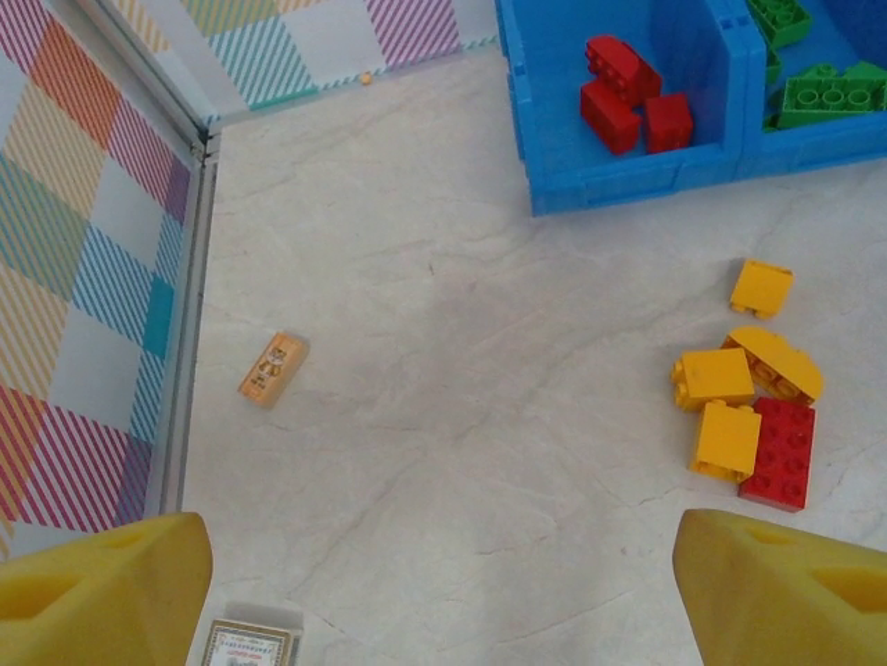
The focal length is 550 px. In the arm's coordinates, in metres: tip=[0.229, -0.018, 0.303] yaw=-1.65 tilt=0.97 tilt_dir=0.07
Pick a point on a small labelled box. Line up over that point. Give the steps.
Small labelled box: pixel (251, 643)
Going straight down, the gripper lands at: (535, 603)
Gap right in the picture ≈ -0.184 m
Gap up in the picture ≈ -0.022 m
Picture right, in the arm's axes = (cos(yaw), sin(yaw)) = (cos(-1.65), sin(-1.65)) = (-0.079, -0.997)
Picture up, in the arm's axes = (-sin(yaw), cos(yaw)) = (0.997, -0.079)
Move = gap right × picture right + gap up × picture up = -0.184 × (-0.079, -0.997) + (-0.022) × (0.997, -0.079) = (-0.007, 0.185) m
Goal = tip + move = (0.229, -0.018) + (-0.007, 0.185) = (0.222, 0.167) m
Length of the move = √((-0.007)² + 0.185²) = 0.185 m
Lined up before moving (within 0.02 m)? 0.185 ≥ 0.02, so no
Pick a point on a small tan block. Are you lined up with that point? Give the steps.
Small tan block: pixel (273, 366)
Going straight down, the gripper lands at: (535, 603)
Gap right in the picture ≈ -0.195 m
Gap up in the picture ≈ 0.177 m
Picture right, in the arm's axes = (cos(yaw), sin(yaw)) = (cos(-1.65), sin(-1.65)) = (-0.079, -0.997)
Picture up, in the arm's axes = (-sin(yaw), cos(yaw)) = (0.997, -0.079)
Move = gap right × picture right + gap up × picture up = -0.195 × (-0.079, -0.997) + 0.177 × (0.997, -0.079) = (0.192, 0.180) m
Goal = tip + move = (0.229, -0.018) + (0.192, 0.180) = (0.421, 0.162) m
Length of the move = √(0.192² + 0.180²) = 0.263 m
Lined up (within 0.02 m)? 0.263 ≥ 0.02, so no
